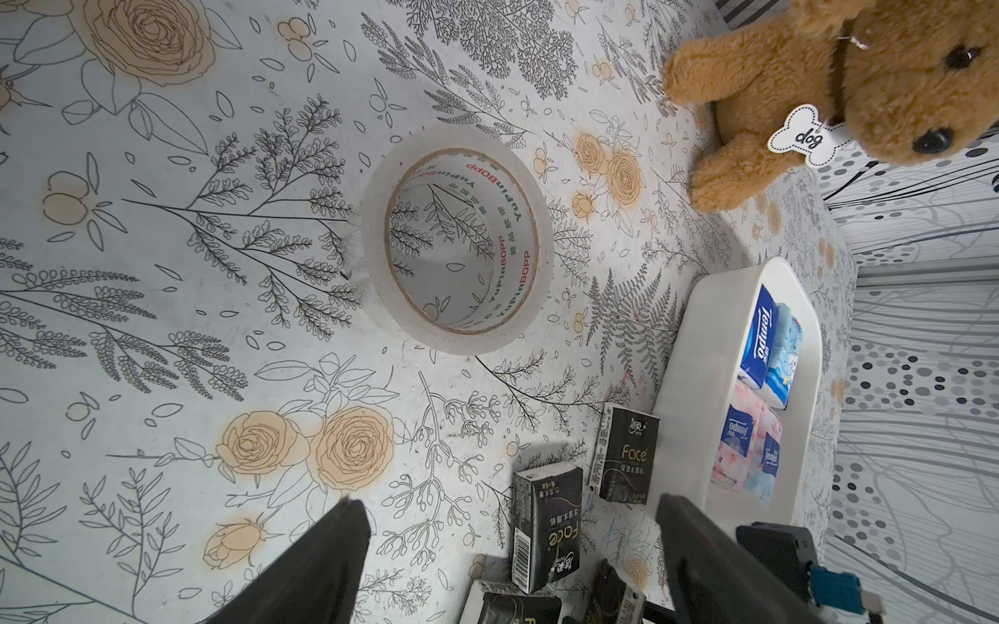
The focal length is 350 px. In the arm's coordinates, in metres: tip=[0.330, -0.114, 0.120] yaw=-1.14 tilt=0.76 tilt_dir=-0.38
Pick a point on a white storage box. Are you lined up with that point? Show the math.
White storage box: pixel (692, 404)
Spot straight below the gripper: (388, 420)
Error right in the image ≈ 0.222 m
Error up in the image ≈ -0.013 m (measured in the arm's xy plane; from this camera angle, the point appears above the landing spot)
Image right, in the arm's axes = (cos(yaw), sin(yaw)) = (cos(-1.14), sin(-1.14)) = (0.418, -0.909)
Image up, in the arm's axes = (-sin(yaw), cos(yaw)) = (0.909, 0.418)
Move = error right × image right + error up × image up = 0.222 × (0.418, -0.909) + (-0.013) × (0.909, 0.418) = (0.081, -0.207) m
Target = tip + move = (0.330, -0.114) + (0.081, -0.207) = (0.411, -0.321) m
Distance to move = √(0.081² + (-0.207)²) = 0.222 m
Lined up (within 0.02 m)? 0.222 ≥ 0.02, so no
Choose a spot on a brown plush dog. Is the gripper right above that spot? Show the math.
Brown plush dog: pixel (893, 66)
Spot straight below the gripper: (388, 420)
Error right in the image ≈ 0.270 m
Error up in the image ≈ 0.197 m
Image right, in the arm's axes = (cos(yaw), sin(yaw)) = (cos(-1.14), sin(-1.14)) = (0.418, -0.909)
Image up, in the arm's axes = (-sin(yaw), cos(yaw)) = (0.909, 0.418)
Move = error right × image right + error up × image up = 0.270 × (0.418, -0.909) + 0.197 × (0.909, 0.418) = (0.292, -0.163) m
Target = tip + move = (0.330, -0.114) + (0.292, -0.163) = (0.622, -0.277) m
Distance to move = √(0.292² + (-0.163)²) = 0.334 m
Lined up (within 0.02 m)? 0.334 ≥ 0.02, so no
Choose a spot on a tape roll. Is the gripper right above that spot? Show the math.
Tape roll: pixel (452, 276)
Spot straight below the gripper: (388, 420)
Error right in the image ≈ 0.037 m
Error up in the image ≈ 0.073 m
Image right, in the arm's axes = (cos(yaw), sin(yaw)) = (cos(-1.14), sin(-1.14)) = (0.418, -0.909)
Image up, in the arm's axes = (-sin(yaw), cos(yaw)) = (0.909, 0.418)
Move = error right × image right + error up × image up = 0.037 × (0.418, -0.909) + 0.073 × (0.909, 0.418) = (0.082, -0.003) m
Target = tip + move = (0.330, -0.114) + (0.082, -0.003) = (0.412, -0.117) m
Distance to move = √(0.082² + (-0.003)²) = 0.082 m
Lined up (within 0.02 m)? 0.082 ≥ 0.02, so no
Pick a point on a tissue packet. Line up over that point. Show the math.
Tissue packet: pixel (765, 313)
Spot straight below the gripper: (388, 420)
Error right in the image ≈ 0.291 m
Error up in the image ≈ 0.053 m
Image right, in the arm's axes = (cos(yaw), sin(yaw)) = (cos(-1.14), sin(-1.14)) = (0.418, -0.909)
Image up, in the arm's axes = (-sin(yaw), cos(yaw)) = (0.909, 0.418)
Move = error right × image right + error up × image up = 0.291 × (0.418, -0.909) + 0.053 × (0.909, 0.418) = (0.170, -0.242) m
Target = tip + move = (0.330, -0.114) + (0.170, -0.242) = (0.500, -0.356) m
Distance to move = √(0.170² + (-0.242)²) = 0.296 m
Lined up before the move (within 0.02 m)? 0.296 ≥ 0.02, so no
